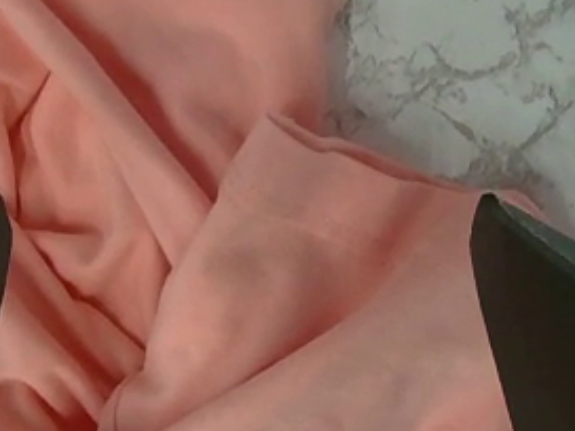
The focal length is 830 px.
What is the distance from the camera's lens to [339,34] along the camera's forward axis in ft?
0.792

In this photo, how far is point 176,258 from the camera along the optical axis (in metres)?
0.243

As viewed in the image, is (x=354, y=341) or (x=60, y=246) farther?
(x=60, y=246)

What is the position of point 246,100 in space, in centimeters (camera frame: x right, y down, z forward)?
(-1.2, -3.3, 23.5)

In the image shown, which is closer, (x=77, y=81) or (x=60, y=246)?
(x=77, y=81)

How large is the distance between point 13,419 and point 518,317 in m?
0.184

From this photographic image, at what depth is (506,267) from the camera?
136 millimetres

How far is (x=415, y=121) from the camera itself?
0.790ft

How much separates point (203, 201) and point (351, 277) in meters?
0.047

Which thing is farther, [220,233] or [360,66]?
[360,66]

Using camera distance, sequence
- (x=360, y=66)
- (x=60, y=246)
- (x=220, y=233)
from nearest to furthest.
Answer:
(x=220, y=233)
(x=360, y=66)
(x=60, y=246)

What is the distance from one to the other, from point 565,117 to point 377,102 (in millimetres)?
52

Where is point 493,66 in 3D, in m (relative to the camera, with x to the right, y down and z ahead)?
(0.058, -0.042, 0.231)

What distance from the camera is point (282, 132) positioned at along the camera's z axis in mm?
216

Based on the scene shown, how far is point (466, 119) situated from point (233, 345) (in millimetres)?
91

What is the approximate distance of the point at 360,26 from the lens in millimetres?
239

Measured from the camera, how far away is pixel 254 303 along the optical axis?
0.229 metres

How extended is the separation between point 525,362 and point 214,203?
4.25 inches

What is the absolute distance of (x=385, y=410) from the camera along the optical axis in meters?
0.239

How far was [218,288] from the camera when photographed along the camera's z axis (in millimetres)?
225

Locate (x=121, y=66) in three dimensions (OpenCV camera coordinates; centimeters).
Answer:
(-4.9, -4.4, 24.1)

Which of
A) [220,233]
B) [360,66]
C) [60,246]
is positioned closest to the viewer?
[220,233]

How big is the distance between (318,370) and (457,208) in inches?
2.27
